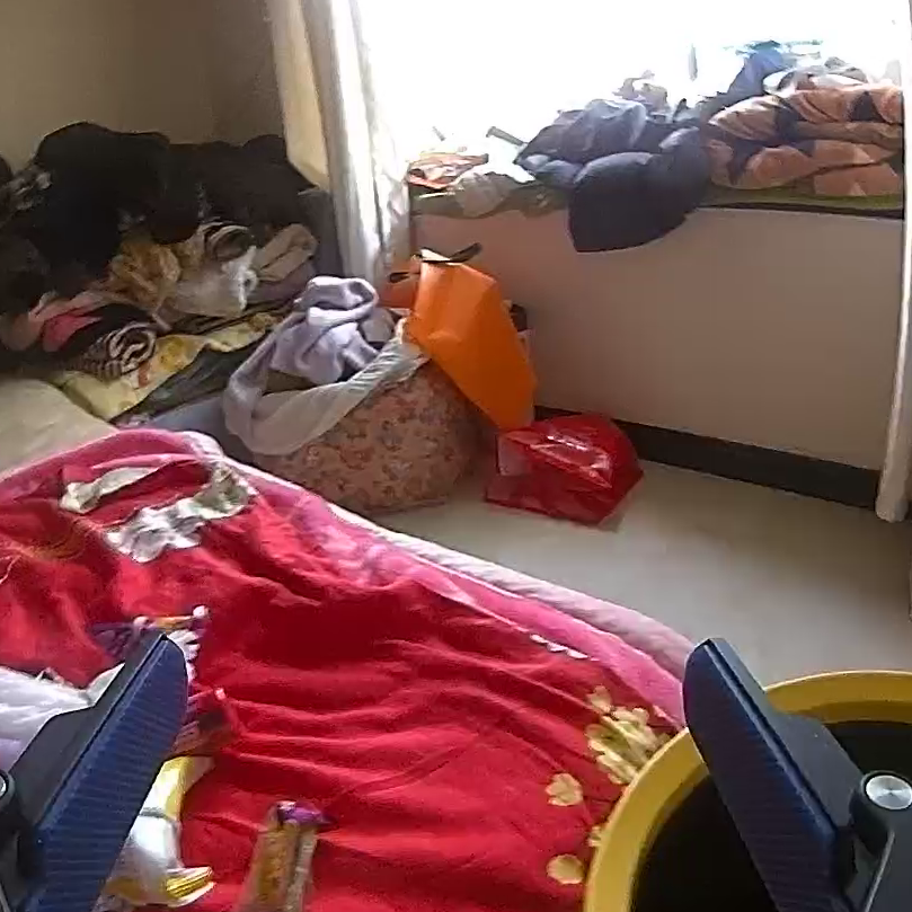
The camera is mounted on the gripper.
Operator: I'm trying to tell which is farther from the camera, the yellow-and-purple candy wrapper near <284, 874> or the orange bag near <476, 344>. Answer in a sentence.
Robot: Comparing the orange bag near <476, 344> and the yellow-and-purple candy wrapper near <284, 874>, the more distant object is the orange bag.
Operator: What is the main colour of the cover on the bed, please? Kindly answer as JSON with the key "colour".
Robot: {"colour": "red"}
Operator: For my lab report, what is the width of the red plastic bag near <566, 462>? Tell me briefly.
Robot: Measured across, the red plastic bag near <566, 462> comes to 0.35m.
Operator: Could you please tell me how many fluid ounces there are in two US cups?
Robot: There are 16 US fluid ounces in two US cups.
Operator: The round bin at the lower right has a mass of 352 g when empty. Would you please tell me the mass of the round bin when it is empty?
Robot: The round bin has a mass of 352 g when empty.
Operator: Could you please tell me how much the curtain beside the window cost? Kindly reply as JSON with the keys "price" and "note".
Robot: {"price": null, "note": "The price of the curtain can't be determined from the photo."}
Operator: Longest side of the orange bag near <476, 344> — how long? Tell me briefly.
Robot: Tip to tip, the orange bag near <476, 344> measures about 0.42m.
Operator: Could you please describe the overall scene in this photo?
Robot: The photo shows a cluttered bedroom with a bed in the foreground and some wrappers lying on it. Clothes and fabrics are piled along the left side and on the sill of a bright window, with bags on the floor below. The two jaws of a gripper are visible near the bottom of the view.
